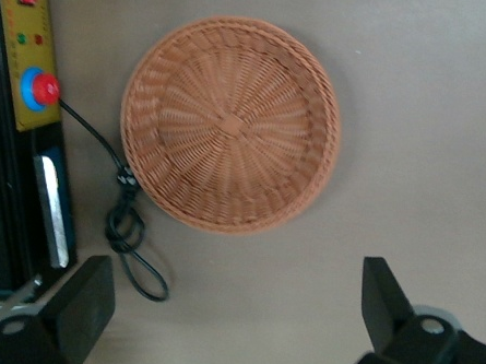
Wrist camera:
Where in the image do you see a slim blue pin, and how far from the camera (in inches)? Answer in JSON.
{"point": null, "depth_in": null}
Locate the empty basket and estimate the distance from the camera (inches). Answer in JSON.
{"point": [230, 122], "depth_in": 23.7}
